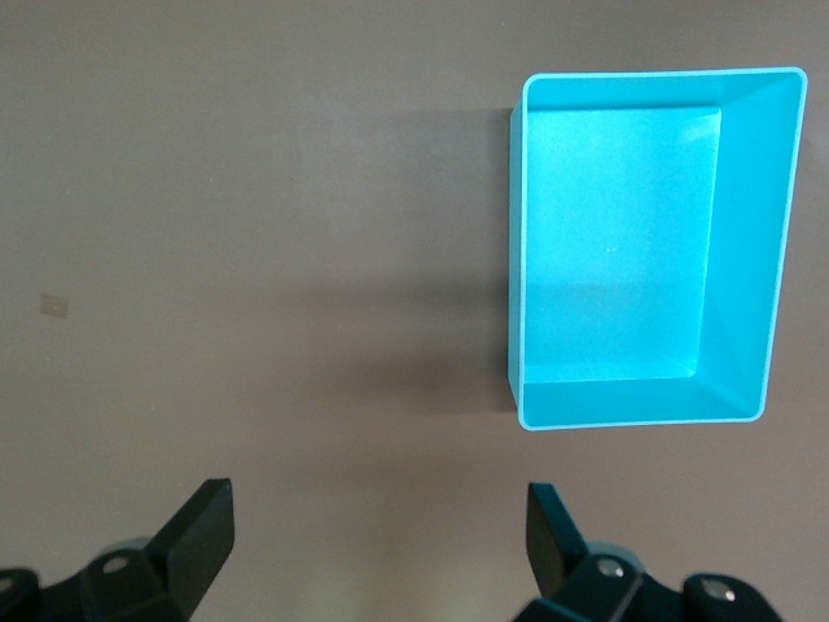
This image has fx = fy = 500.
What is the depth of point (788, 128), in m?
0.430
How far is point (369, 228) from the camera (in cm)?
53.6
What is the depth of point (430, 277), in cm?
54.8
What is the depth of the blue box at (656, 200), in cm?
45.3
